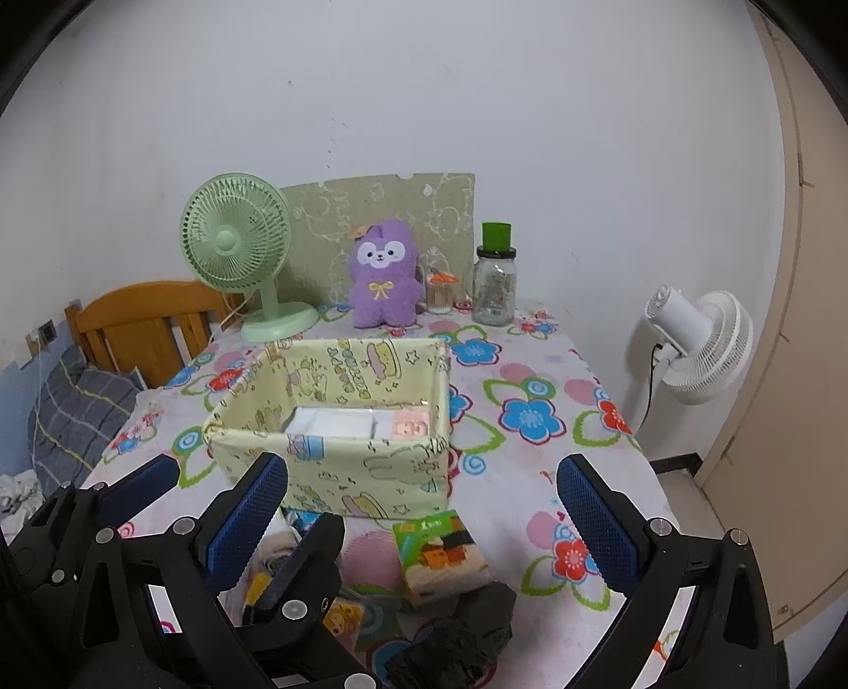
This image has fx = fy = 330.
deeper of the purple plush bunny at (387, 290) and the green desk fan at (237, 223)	purple plush bunny
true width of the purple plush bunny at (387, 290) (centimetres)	12.3
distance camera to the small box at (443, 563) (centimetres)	18.3
